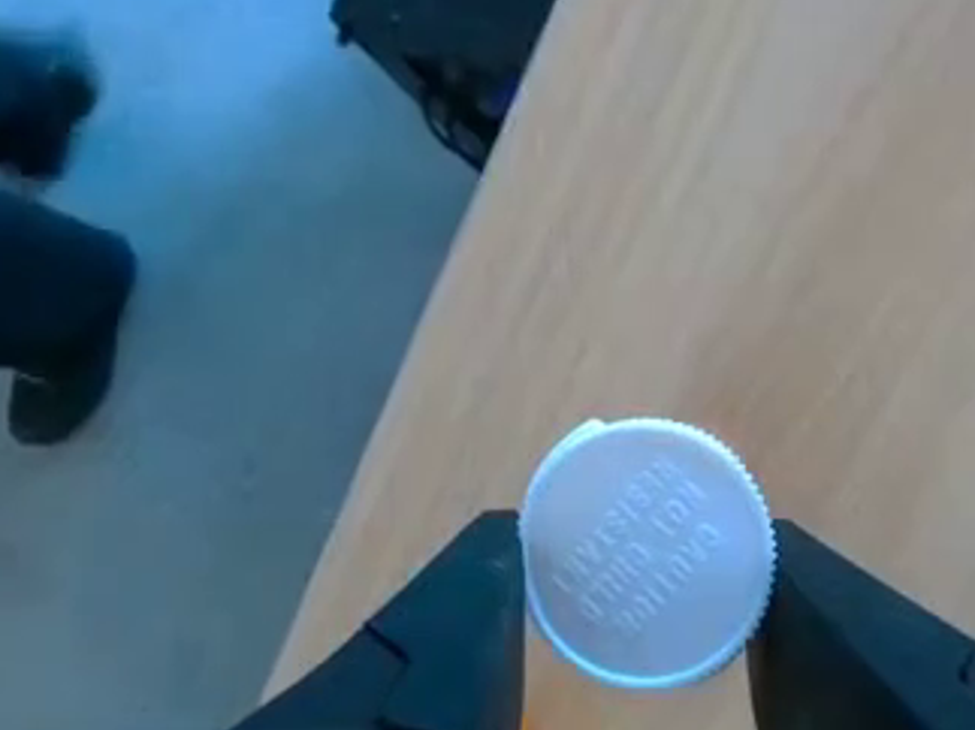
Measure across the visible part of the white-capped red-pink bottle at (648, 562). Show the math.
Physical size ~ 2.7 cm
Endpoints: (648, 417), (648, 686)
Apparent size = 686 - 417 = 269 px
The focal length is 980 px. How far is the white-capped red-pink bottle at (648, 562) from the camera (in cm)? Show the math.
Depth = focal length * physical size / apparent size = 980 * 2.7 / 269 = 9.8 cm
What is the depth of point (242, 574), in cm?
119.3
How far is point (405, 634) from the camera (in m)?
0.075
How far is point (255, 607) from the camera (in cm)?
118.9
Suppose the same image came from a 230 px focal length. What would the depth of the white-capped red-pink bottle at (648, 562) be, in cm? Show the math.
Depth = focal length * physical size / apparent size = 230 * 2.7 / 269 = 2.3 cm
